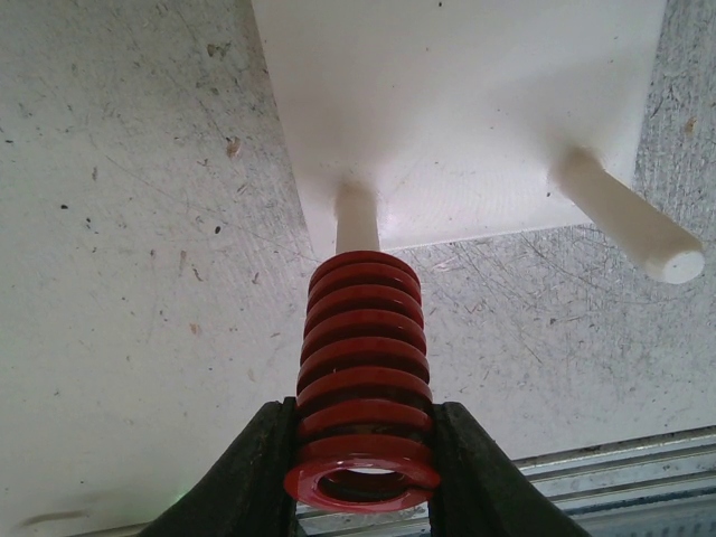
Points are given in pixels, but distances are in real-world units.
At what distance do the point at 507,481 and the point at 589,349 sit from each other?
0.188 meters

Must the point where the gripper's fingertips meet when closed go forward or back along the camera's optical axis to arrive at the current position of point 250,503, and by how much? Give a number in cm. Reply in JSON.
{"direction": "back", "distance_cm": 3.8}

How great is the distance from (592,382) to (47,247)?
0.272m

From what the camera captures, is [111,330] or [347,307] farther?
[111,330]

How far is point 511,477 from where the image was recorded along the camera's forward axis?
0.201ft

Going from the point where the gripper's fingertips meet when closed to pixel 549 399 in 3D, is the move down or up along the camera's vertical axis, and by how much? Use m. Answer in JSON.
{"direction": "down", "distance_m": 0.037}

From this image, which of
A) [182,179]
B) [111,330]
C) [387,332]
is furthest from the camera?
[111,330]

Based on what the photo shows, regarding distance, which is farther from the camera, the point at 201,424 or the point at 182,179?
the point at 201,424

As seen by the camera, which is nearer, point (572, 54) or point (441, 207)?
point (572, 54)

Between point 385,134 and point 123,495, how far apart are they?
0.944ft

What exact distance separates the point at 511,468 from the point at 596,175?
0.384 ft

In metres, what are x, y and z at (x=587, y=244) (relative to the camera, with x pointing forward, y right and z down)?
(0.187, 0.096, -0.013)

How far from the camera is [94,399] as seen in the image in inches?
9.20

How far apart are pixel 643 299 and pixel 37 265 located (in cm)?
27.5

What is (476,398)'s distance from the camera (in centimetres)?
24.0

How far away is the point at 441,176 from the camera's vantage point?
0.535ft

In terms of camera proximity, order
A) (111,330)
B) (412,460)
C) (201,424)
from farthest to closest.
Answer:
(201,424) → (111,330) → (412,460)

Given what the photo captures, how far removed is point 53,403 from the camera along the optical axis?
234mm

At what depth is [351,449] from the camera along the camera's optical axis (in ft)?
0.249

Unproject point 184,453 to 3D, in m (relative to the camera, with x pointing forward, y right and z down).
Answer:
(0.262, -0.110, 0.109)

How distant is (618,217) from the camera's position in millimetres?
124

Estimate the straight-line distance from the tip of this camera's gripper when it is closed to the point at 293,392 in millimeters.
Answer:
147

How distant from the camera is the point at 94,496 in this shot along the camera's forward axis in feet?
0.932

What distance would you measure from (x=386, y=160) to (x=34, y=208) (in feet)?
0.465

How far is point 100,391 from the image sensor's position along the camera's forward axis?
0.754ft

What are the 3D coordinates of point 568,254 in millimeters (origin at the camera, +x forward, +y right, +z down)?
(190, 89, -8)

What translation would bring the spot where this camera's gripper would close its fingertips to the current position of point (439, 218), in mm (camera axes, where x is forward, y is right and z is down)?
(78, 29, -55)
